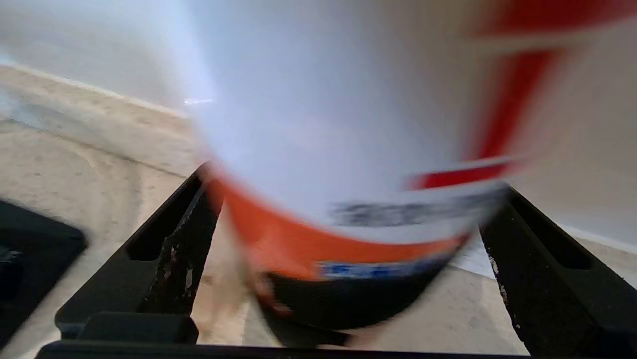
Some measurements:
Q1. Along the viewing direction, how far away is the point at (30,175)? No need to be exact.
A1. About 0.19 m.

Q2. Does the point at (64,192) lie beyond 0.11 m of the camera? Answer yes or no.
A2. Yes.

Q3. What depth would a depth sensor at the camera report for the point at (45,71)? No need to be exact.
A3. About 0.18 m.

Q4. How far away from the viewer does the point at (60,96) sit? No need to be exact.
A4. About 0.18 m.

Q5. what depth is the point at (84,159) at
No need to be exact.
A5. About 0.20 m.

Q6. In this picture, how far from the camera is the point at (89,198)? No need to be exact.
A6. About 0.19 m.

Q7. is the point at (57,164) closer than 0.3 m to the camera
Answer yes or no.
A7. Yes.

